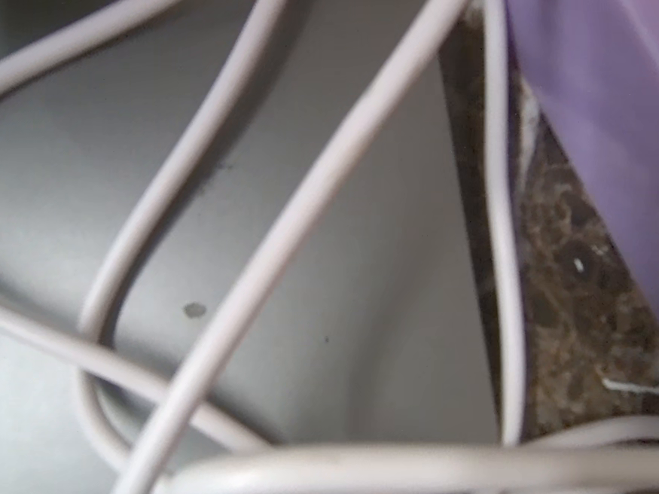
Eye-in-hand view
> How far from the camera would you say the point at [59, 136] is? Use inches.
3.7 inches
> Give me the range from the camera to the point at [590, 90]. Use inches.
3.7 inches
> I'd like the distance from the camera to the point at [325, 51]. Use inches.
3.9 inches
